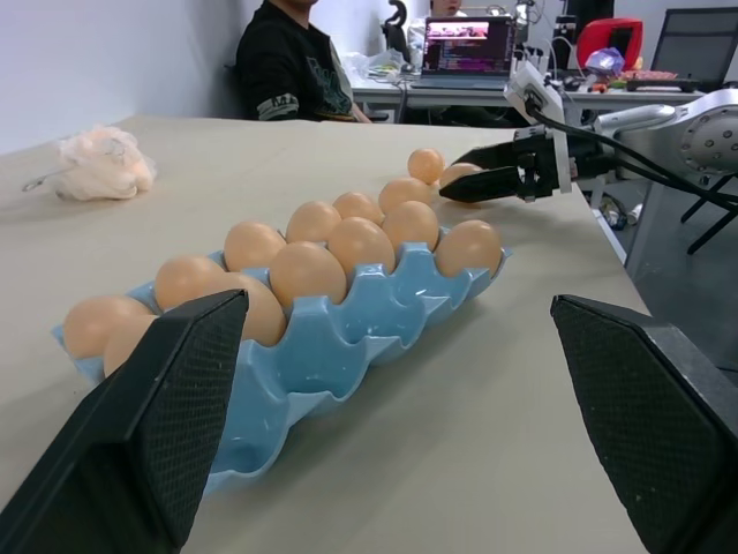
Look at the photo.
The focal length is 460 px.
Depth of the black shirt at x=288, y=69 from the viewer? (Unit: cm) 110.5
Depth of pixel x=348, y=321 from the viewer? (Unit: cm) 23.4
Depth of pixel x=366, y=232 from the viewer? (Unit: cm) 25.8
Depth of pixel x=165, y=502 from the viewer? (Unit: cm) 6.5
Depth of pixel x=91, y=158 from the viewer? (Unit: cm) 44.0
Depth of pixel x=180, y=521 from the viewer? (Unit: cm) 6.9
